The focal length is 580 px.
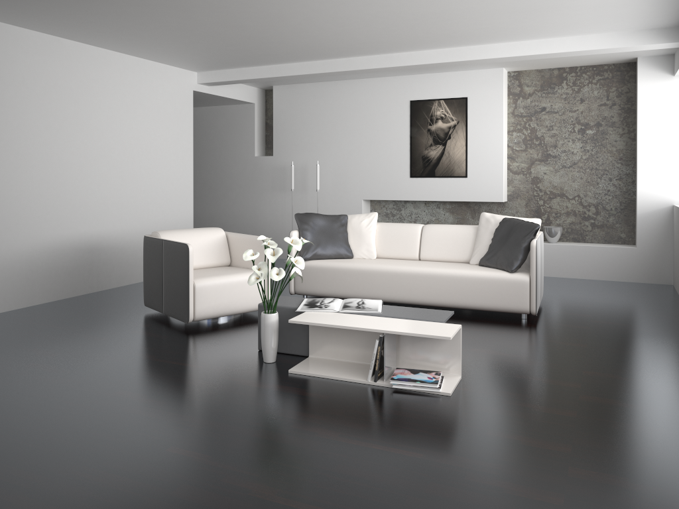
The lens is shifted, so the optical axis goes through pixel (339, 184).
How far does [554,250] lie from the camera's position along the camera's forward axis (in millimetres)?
6848

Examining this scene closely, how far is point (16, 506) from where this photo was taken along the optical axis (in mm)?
2058

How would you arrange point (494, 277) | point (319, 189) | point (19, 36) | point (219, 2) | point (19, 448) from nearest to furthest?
point (19, 448) < point (219, 2) < point (494, 277) < point (19, 36) < point (319, 189)

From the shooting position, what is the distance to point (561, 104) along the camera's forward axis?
707 cm

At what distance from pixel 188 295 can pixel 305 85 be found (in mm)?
4467

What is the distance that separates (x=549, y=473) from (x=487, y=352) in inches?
62.7

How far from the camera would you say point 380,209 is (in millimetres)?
8066

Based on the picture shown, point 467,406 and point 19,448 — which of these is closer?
point 19,448

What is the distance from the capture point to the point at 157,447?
251 centimetres

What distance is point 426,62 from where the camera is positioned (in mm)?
6118

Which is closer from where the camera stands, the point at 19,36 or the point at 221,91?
the point at 19,36

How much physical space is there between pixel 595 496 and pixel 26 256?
4.89m

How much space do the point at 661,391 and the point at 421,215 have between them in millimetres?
4749

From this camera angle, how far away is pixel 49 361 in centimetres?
369

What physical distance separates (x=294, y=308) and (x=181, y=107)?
4.08m

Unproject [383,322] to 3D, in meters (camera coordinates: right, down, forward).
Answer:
(0.26, 0.81, 3.41)

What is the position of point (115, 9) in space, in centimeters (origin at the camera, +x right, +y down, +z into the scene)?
(-178, -139, 464)

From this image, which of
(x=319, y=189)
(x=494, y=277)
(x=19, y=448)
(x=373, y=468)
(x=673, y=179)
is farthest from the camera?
(x=319, y=189)

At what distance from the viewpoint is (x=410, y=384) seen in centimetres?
317

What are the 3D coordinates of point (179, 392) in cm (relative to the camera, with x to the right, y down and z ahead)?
(-87, 112, 316)

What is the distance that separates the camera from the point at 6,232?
507cm

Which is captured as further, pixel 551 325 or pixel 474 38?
pixel 474 38

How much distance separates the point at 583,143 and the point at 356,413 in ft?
17.2
